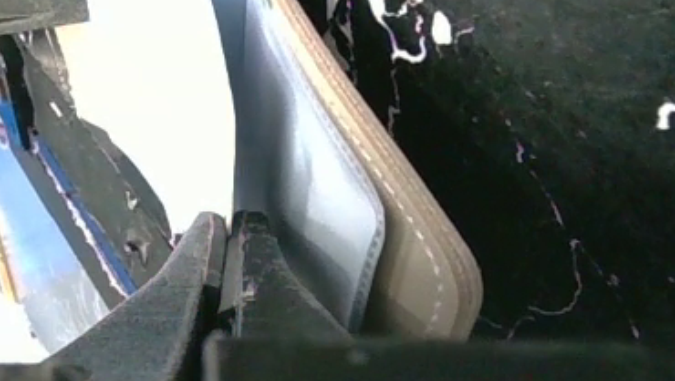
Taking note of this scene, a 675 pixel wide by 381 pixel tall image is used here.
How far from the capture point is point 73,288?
0.469 metres

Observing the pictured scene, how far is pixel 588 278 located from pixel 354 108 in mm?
43

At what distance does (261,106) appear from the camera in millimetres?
152

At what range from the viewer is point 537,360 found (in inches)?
1.38

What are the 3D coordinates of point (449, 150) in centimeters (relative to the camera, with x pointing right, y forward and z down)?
(1.7, 12.2, -0.6)

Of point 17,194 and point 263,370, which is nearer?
point 263,370

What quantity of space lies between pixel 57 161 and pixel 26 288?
1.211 ft

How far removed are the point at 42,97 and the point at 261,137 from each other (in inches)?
9.31

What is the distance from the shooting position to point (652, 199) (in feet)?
0.313

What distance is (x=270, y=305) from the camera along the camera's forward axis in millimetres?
95

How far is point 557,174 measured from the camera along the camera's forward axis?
0.106 meters

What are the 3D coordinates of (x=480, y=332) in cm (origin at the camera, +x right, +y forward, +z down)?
(2.3, 13.5, 2.3)

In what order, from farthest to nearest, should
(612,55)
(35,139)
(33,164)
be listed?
(33,164) > (35,139) > (612,55)

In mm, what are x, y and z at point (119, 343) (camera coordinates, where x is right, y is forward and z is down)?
(-23, 82, 16)

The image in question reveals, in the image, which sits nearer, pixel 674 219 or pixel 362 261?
pixel 674 219

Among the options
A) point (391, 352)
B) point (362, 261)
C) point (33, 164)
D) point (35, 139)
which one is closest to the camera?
point (391, 352)

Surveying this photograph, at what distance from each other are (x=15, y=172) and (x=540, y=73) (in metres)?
0.448

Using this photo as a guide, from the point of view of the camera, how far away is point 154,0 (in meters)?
0.170

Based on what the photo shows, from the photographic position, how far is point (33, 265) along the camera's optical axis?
60.2 centimetres

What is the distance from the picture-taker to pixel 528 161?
110 mm

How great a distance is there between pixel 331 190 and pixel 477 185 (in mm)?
27

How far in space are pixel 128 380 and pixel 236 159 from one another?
0.314ft

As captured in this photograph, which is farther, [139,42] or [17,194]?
[17,194]
